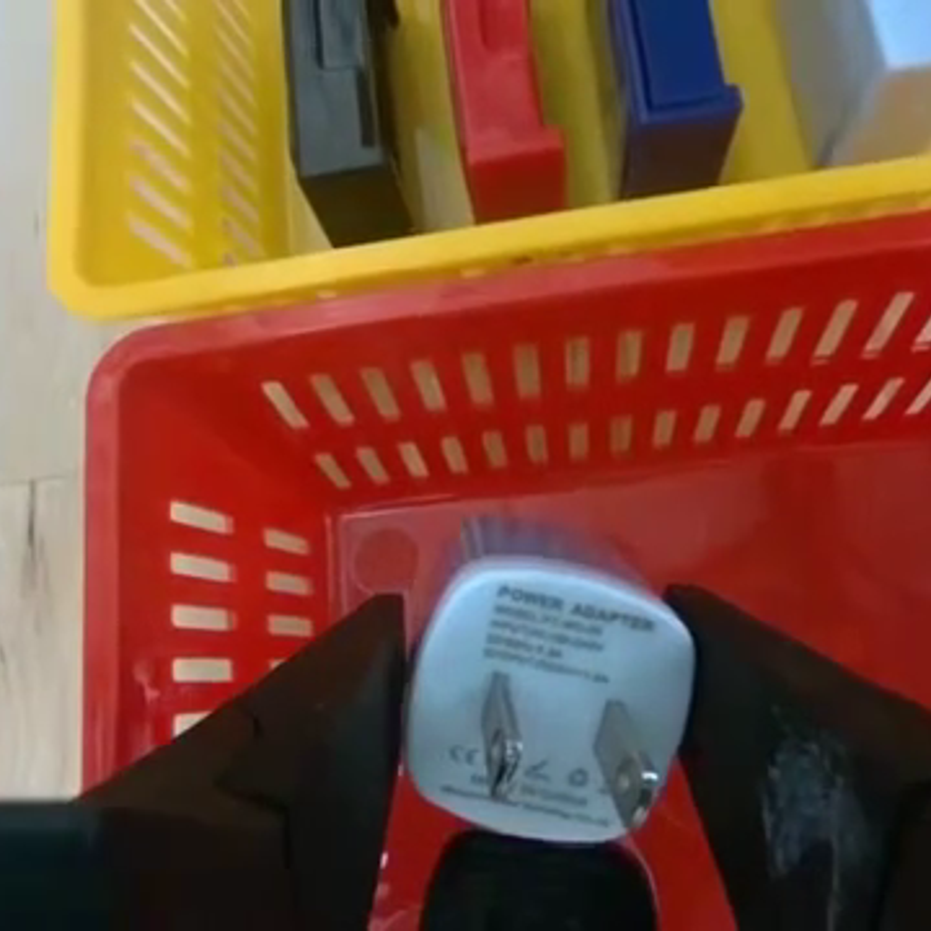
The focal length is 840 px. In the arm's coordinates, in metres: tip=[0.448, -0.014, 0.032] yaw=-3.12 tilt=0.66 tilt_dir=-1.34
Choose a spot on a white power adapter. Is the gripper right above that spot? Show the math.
White power adapter: at (541, 699)
Spot straight below the gripper: (543, 619)
Error right in the image ≈ 0.001 m
Error up in the image ≈ -0.010 m
Image right, in the arm's axes = (cos(yaw), sin(yaw)) = (cos(-3.12), sin(-3.12)) = (-1.000, -0.022)
Image up, in the arm's axes = (-sin(yaw), cos(yaw)) = (0.022, -1.000)
Move = error right · image right + error up · image up = 0.001 · (-1.000, -0.022) + (-0.010) · (0.022, -1.000) = (-0.001, 0.010) m
Target = tip + move = (0.448, -0.014) + (-0.001, 0.010) = (0.447, -0.004) m
Distance to move = √((-0.001)² + 0.010²) = 0.010 m
Lined up (within 0.02 m)? 0.010 < 0.02, so yes
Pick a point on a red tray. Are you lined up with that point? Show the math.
Red tray: at (226, 443)
Spot straight below the gripper: (543, 619)
Error right in the image ≈ -0.045 m
Error up in the image ≈ 0.027 m
Image right, in the arm's axes = (cos(yaw), sin(yaw)) = (cos(-3.12), sin(-3.12)) = (-1.000, -0.022)
Image up, in the arm's axes = (-sin(yaw), cos(yaw)) = (0.022, -1.000)
Move = error right · image right + error up · image up = -0.045 · (-1.000, -0.022) + 0.027 · (0.022, -1.000) = (0.046, -0.026) m
Target = tip + move = (0.448, -0.014) + (0.046, -0.026) = (0.494, -0.040) m
Distance to move = √(0.046² + (-0.026)²) = 0.053 m
Lined up (within 0.02 m)? 0.053 ≥ 0.02, so no
